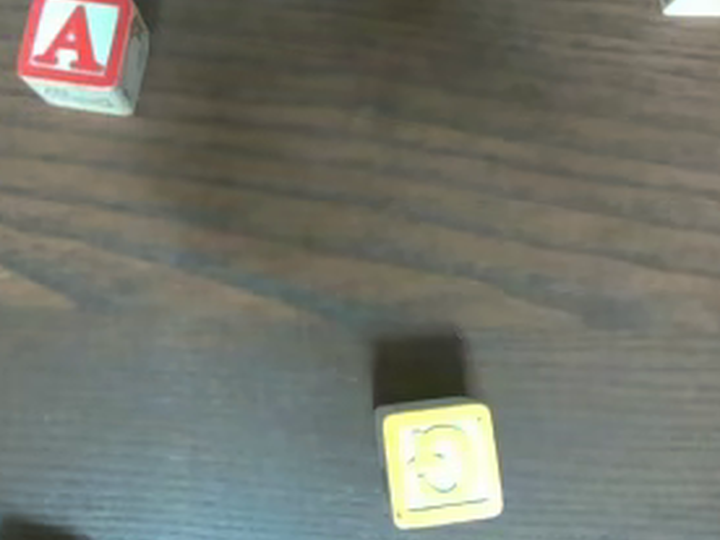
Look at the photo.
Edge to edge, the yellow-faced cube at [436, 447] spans 3 centimetres.
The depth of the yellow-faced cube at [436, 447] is 23 centimetres.
